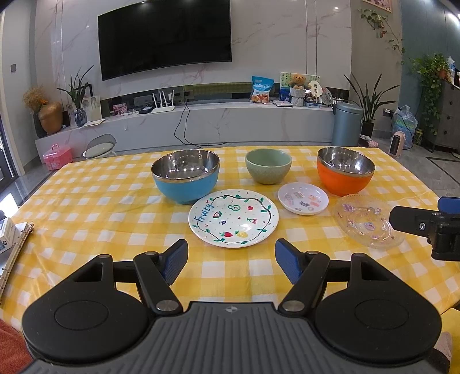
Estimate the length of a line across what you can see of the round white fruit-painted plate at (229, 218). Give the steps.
Physical size ≈ 14.9 cm
Edge pixels: (188, 218), (278, 218)
Size in pixels = 278 - 188 = 90 px
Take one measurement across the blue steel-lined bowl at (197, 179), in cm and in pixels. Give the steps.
Physical size ≈ 11.3 cm
Edge pixels: (154, 179), (217, 174)
Size in pixels = √((217 - 154)² + (179 - 174)²) = 63 px
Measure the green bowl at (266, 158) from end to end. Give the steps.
Physical size ≈ 9.0 cm
Edge pixels: (246, 166), (290, 166)
Size in pixels = 290 - 246 = 44 px
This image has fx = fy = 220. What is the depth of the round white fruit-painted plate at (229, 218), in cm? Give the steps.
Depth = focal length × physical size / size in pixels = 220 × 14.9 / 90 = 36.4 cm
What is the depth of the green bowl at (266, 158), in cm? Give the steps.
Depth = focal length × physical size / size in pixels = 220 × 9.0 / 44 = 45.0 cm
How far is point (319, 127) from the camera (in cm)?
176.2
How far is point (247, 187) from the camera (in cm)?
45.2
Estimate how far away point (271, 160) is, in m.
0.49
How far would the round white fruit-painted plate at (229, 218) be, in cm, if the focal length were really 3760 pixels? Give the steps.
Depth = focal length × physical size / size in pixels = 3760 × 14.9 / 90 = 622.5 cm
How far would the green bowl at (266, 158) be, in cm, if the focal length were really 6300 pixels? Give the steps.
Depth = focal length × physical size / size in pixels = 6300 × 9.0 / 44 = 1288.6 cm
